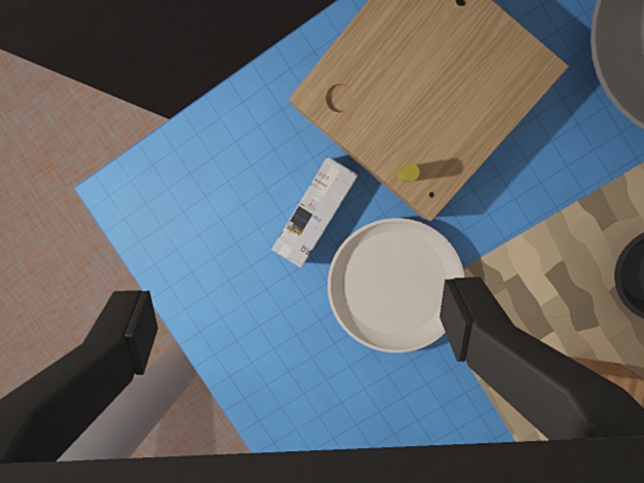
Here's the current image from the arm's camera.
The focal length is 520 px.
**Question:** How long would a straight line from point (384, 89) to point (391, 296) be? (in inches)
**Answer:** 6.8 inches

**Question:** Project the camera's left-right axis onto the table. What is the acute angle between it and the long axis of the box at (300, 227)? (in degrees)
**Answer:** 59 degrees

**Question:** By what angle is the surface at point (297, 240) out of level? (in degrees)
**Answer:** 0 degrees

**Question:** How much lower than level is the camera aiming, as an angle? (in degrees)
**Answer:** 84 degrees

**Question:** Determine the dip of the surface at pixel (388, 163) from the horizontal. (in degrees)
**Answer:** 0 degrees

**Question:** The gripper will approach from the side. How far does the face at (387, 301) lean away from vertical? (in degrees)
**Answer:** 90 degrees

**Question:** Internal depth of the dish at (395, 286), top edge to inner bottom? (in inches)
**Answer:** 0.6 inches

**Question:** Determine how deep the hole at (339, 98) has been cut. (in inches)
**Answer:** 0.2 inches

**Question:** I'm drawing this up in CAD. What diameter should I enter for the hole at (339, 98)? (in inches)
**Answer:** 0.9 inches

